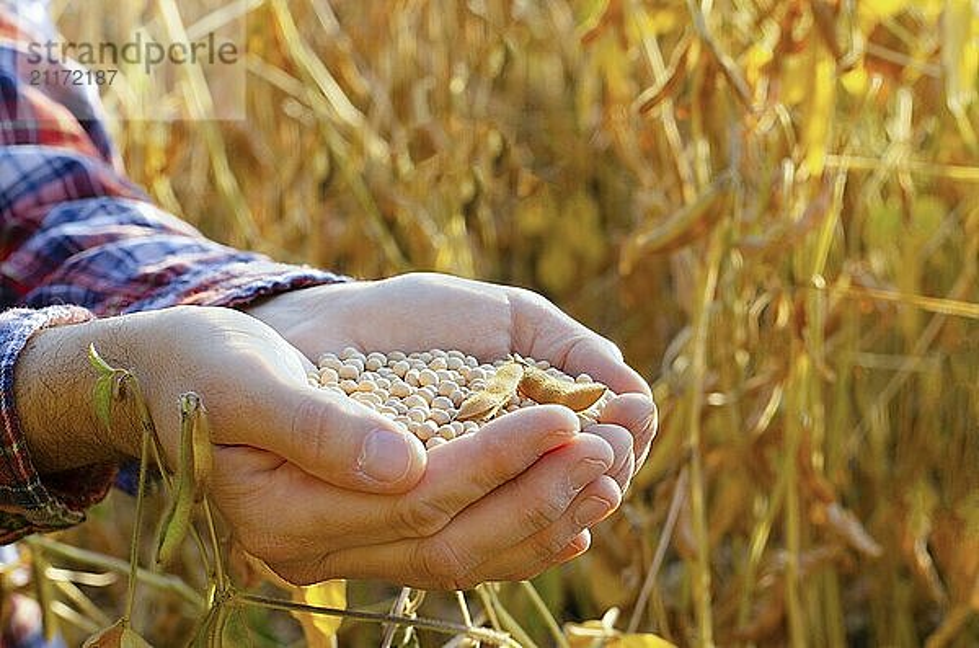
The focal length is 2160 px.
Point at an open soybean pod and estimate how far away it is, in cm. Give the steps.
Location: (183, 490)
Opposite edges: (168, 563), (193, 400)
Size in pixels = √((193 − 168)² + (563 − 400)²) = 165 px
True size ≈ 4.9 cm
Depth = focal length × true size / size in pixels = 2160 × 4.9 / 165 = 64.1 cm
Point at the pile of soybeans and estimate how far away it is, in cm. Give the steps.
Location: (454, 387)
Opposite edges: (310, 381), (607, 397)
Size in pixels = √((607 − 310)² + (397 − 381)²) = 297 px
True size ≈ 10.4 cm
Depth = focal length × true size / size in pixels = 2160 × 10.4 / 297 = 75.6 cm
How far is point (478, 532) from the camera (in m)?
0.682
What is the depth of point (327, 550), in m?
0.693
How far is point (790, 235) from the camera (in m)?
0.915
